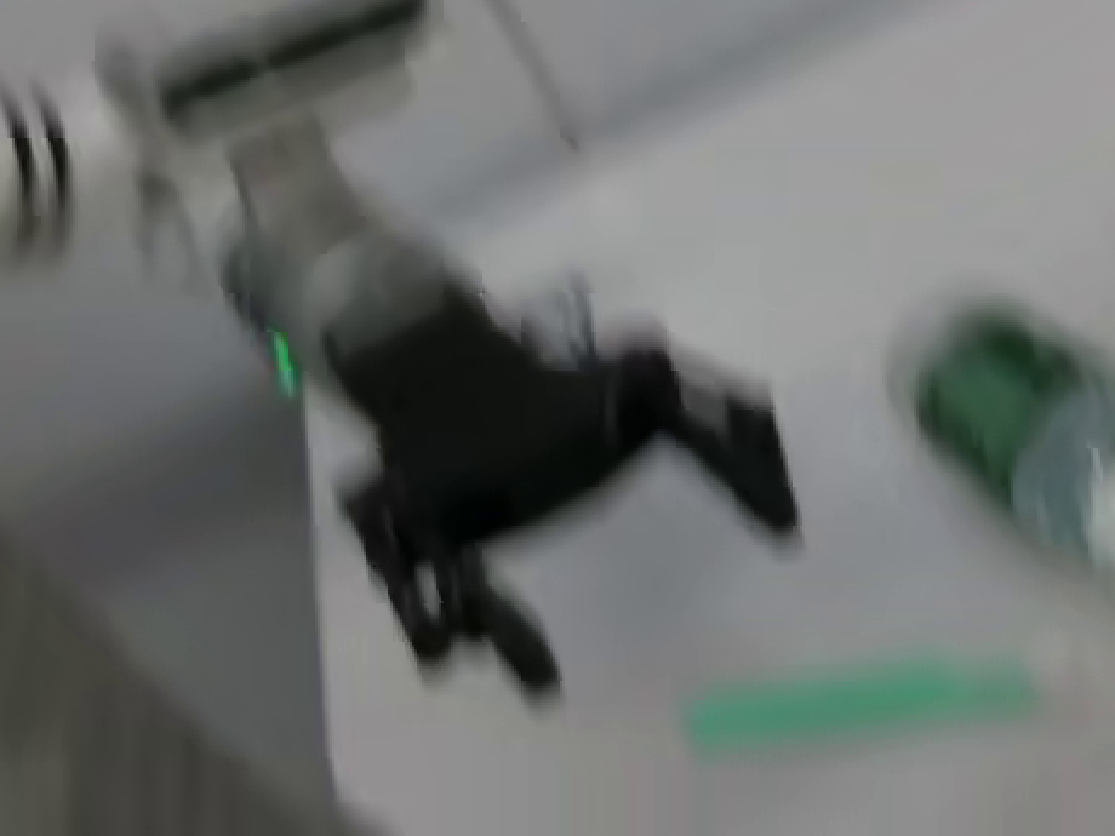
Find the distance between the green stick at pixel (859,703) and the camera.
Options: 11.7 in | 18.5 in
18.5 in
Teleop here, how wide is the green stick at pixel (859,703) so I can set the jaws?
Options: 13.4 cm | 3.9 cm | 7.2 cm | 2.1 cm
2.1 cm
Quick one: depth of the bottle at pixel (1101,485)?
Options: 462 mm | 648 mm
462 mm
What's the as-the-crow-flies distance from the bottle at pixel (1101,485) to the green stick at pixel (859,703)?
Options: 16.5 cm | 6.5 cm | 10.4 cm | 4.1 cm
10.4 cm
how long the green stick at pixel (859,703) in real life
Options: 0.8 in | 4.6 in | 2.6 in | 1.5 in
4.6 in
